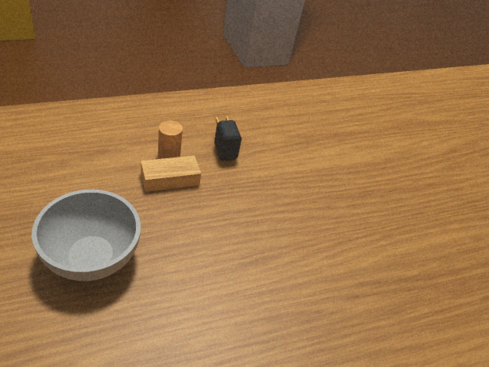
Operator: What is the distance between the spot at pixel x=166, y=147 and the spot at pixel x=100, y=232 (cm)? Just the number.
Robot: 12.5
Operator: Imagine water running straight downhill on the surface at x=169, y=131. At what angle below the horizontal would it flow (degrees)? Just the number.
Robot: 2
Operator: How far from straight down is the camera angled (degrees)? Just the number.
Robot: 46
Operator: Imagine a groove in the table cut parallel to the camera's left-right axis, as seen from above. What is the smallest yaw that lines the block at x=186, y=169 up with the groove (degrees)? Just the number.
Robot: 18
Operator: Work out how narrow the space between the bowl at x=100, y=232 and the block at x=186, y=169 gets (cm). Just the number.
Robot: 5.2
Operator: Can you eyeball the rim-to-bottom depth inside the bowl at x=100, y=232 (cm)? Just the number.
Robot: 3.8
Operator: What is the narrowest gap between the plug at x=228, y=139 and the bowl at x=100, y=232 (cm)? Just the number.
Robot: 14.3
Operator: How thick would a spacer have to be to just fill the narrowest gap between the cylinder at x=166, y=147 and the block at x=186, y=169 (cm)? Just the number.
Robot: 1.1
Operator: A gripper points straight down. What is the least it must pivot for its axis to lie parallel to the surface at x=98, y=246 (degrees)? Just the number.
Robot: 90
